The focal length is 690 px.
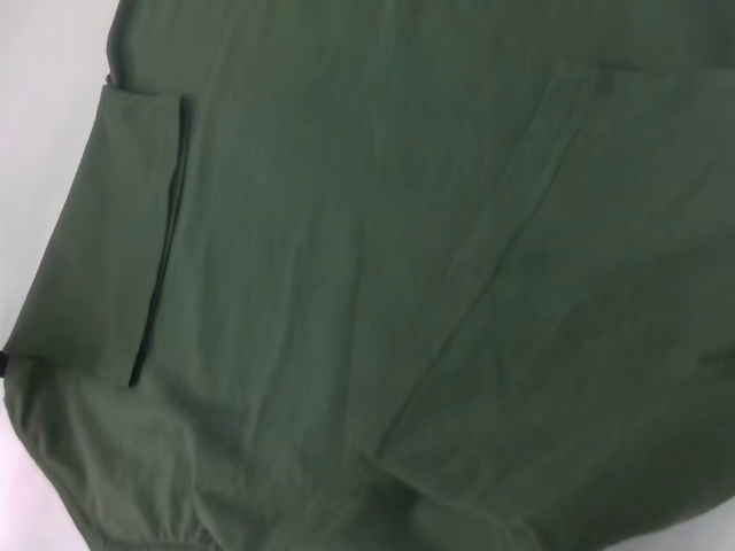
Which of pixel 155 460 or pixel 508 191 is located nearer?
pixel 508 191

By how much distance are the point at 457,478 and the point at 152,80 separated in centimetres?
34.9

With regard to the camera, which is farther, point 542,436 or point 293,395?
point 293,395

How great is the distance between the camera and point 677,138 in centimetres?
25.7

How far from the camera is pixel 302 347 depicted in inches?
13.64

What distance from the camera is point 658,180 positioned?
0.259 meters

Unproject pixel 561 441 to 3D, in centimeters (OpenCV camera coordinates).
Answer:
(6.9, 6.1, 26.0)

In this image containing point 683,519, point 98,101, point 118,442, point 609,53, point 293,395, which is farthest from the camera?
point 98,101

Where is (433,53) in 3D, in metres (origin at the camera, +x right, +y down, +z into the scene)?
(0.028, -0.108, 0.336)

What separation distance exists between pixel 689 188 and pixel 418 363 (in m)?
0.127

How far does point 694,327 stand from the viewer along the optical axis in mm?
242

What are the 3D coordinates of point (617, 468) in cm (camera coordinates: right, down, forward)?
(8.4, 6.6, 24.3)

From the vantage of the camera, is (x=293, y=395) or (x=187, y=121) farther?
(x=187, y=121)

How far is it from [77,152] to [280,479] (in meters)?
0.324

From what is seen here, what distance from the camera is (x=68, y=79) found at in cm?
55.6

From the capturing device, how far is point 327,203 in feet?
1.172

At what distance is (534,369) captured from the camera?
271mm

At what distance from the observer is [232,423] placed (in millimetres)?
362

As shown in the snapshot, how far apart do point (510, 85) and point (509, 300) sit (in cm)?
9.7

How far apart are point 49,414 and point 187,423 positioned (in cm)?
14.2

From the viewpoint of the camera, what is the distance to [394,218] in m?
0.328

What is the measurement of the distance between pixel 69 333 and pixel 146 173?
0.393ft

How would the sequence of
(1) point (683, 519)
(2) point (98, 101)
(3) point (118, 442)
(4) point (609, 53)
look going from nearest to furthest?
(1) point (683, 519) < (4) point (609, 53) < (3) point (118, 442) < (2) point (98, 101)
